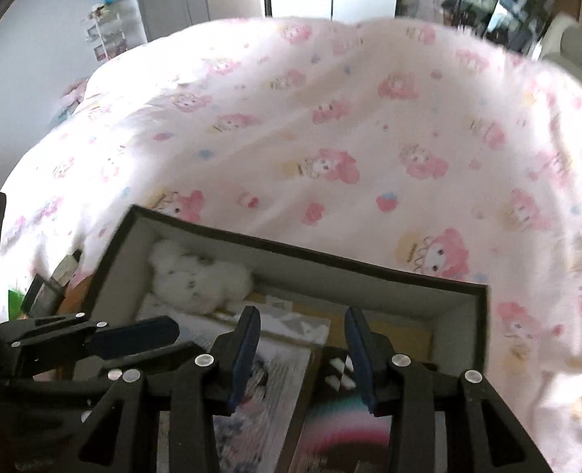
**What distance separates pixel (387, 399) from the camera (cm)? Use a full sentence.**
Pixel (387, 399) sits 6.5 cm from the camera.

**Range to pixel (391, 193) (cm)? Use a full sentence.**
The depth of pixel (391, 193) is 30.2 cm.

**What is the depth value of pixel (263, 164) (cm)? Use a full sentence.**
The depth of pixel (263, 164) is 33.8 cm.

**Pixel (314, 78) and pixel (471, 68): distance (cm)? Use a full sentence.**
The vector from pixel (314, 78) to pixel (471, 68) has a length of 38.1 cm.

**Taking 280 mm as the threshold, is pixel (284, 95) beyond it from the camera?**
Yep

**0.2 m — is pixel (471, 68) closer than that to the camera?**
Nope

